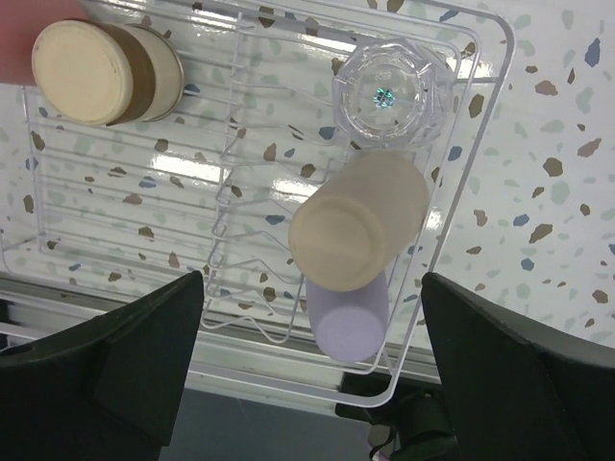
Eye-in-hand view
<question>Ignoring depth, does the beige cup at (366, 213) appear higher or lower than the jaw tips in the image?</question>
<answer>higher</answer>
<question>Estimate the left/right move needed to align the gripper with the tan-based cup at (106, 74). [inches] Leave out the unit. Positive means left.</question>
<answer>+5.3</answer>
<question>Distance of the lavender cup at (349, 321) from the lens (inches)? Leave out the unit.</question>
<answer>10.9</answer>
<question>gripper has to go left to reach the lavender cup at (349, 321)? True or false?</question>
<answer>false</answer>
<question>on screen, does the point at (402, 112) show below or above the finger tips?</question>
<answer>above</answer>
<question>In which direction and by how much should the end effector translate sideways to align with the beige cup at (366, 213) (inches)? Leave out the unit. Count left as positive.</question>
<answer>-1.2</answer>
